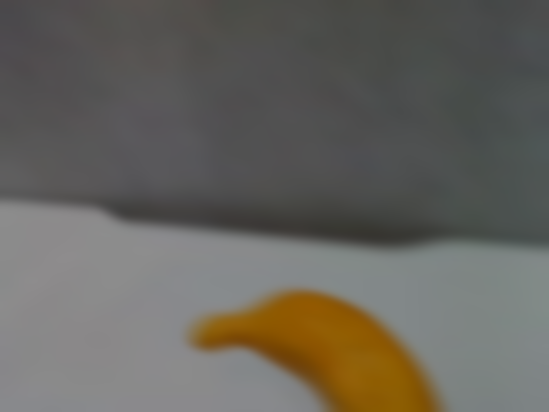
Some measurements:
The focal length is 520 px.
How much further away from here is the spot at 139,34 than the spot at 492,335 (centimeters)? Estimated 15.1cm.
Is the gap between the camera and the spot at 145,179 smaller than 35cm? no
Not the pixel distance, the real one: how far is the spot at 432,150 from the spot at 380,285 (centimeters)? Best guess: 12.1cm.
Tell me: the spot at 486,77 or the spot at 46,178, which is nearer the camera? The spot at 486,77, I think.
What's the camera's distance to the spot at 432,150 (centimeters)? The camera is 43.6cm from the spot at 432,150.
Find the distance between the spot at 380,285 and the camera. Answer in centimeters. Looks like 42.1cm.
